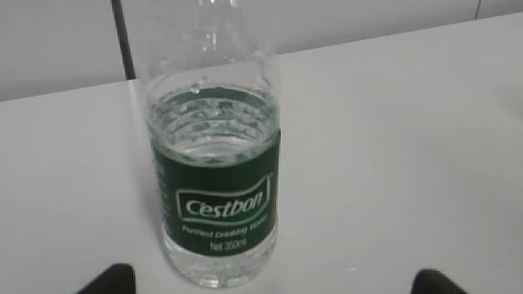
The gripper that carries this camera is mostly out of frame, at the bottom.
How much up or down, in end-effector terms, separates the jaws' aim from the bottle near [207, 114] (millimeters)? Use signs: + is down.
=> -24
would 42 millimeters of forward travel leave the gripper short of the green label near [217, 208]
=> yes
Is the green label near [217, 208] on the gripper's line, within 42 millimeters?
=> yes
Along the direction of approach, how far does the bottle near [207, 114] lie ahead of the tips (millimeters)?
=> 78
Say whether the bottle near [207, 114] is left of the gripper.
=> yes
